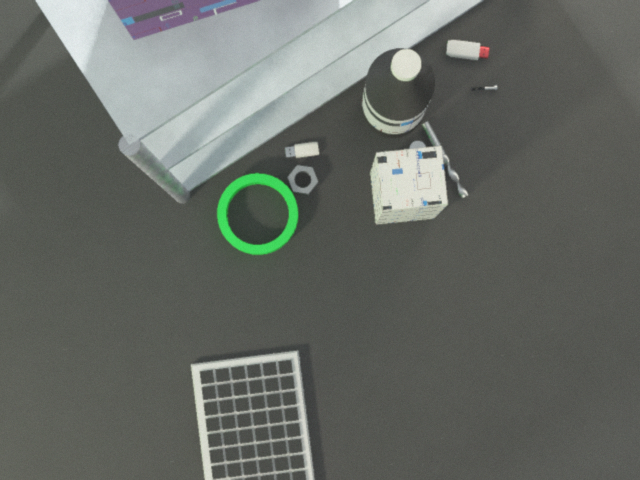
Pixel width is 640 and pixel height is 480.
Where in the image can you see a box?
[408,185]

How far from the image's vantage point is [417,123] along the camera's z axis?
1786 mm

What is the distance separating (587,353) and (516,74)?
1.150 ft

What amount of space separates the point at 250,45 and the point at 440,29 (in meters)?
0.561

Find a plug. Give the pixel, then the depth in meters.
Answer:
(466, 50), 1.830 meters

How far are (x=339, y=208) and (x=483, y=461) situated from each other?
351 mm

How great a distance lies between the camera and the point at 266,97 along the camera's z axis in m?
1.575

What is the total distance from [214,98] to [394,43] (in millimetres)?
336

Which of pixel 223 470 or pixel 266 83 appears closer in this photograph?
pixel 266 83

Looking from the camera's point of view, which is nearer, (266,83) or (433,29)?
(266,83)

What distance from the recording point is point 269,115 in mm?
1823

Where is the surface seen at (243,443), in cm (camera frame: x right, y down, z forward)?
(-9.1, 24.3, 179.6)

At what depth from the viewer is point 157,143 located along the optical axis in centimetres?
157.2

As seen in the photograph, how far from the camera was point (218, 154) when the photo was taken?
182.0 cm

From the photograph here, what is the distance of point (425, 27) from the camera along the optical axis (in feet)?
6.001

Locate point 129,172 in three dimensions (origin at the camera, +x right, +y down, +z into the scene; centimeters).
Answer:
(-23.2, -8.2, 183.2)

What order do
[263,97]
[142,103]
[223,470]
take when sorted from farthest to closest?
[223,470], [263,97], [142,103]

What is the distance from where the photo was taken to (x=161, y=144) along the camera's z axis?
1572 mm

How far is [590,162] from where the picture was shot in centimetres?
183.2
